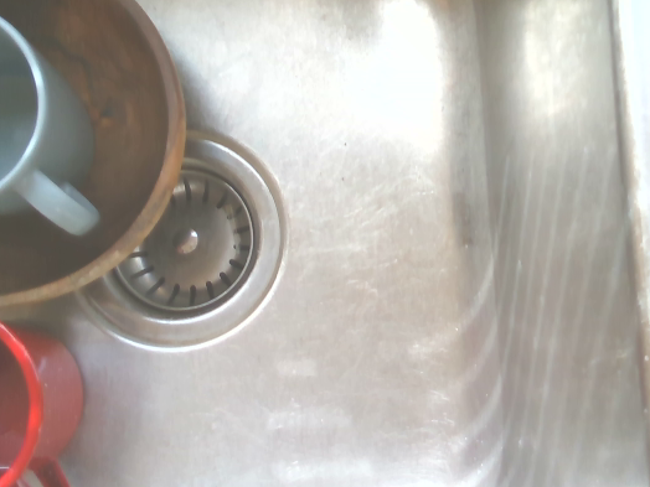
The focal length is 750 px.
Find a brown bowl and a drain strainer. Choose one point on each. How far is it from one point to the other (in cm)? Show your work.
Brown bowl: pixel (83, 22), depth ≈ 37.4 cm
Drain strainer: pixel (190, 264), depth ≈ 40.2 cm
Offset in the image plane ≈ 13.0 cm
Depth offset = 40.2 - 37.4 = 2.8 cm
Total distance = √(offset in the image plane² + depth offset²) = √(13.0² + 2.8²) = 13.3 cm
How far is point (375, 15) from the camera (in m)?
0.396
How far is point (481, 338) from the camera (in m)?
0.387
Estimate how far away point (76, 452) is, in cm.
38.4
